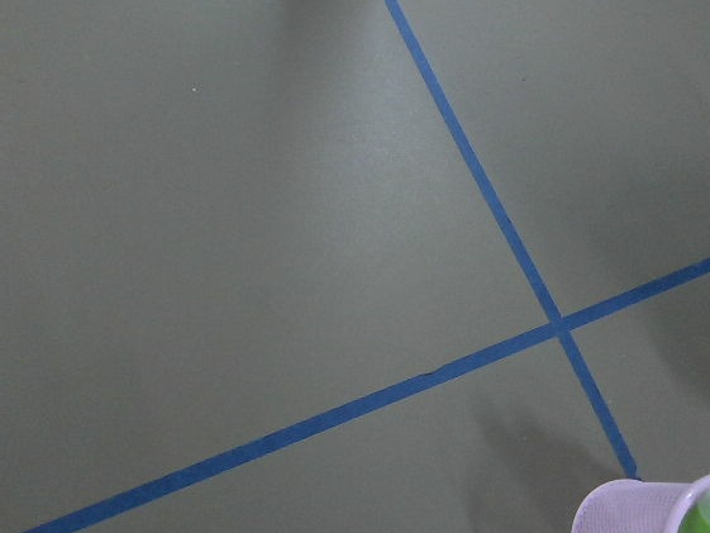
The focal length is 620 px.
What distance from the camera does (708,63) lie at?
49.9 centimetres

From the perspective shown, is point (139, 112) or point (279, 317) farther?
point (139, 112)

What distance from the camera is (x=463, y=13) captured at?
1.628ft

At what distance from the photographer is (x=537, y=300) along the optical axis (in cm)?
41.6

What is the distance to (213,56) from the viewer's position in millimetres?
464

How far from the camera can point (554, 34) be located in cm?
49.6

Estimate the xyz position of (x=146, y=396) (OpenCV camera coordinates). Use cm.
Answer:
(-12.3, 7.7, 38.0)

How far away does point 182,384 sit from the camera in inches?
15.09

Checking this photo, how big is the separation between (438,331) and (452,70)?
0.685ft

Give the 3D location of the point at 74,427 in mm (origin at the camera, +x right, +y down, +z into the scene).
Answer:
(-161, 93, 372)

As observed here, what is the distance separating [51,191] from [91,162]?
0.103ft

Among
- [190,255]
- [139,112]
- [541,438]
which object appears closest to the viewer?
[541,438]

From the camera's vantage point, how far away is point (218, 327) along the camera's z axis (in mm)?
397

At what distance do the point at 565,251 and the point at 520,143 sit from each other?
0.090 meters

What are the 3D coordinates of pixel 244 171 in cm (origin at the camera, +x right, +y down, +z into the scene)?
(-7.5, -6.5, 43.5)

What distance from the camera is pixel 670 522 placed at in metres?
0.276

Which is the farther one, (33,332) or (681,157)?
(681,157)

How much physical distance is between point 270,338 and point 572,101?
29.6 centimetres

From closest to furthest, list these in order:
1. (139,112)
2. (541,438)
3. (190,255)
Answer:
(541,438) → (190,255) → (139,112)

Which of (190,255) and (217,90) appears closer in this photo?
(190,255)

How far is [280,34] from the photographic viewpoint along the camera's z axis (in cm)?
47.5

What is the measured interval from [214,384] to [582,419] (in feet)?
0.768

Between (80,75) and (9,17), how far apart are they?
71 millimetres
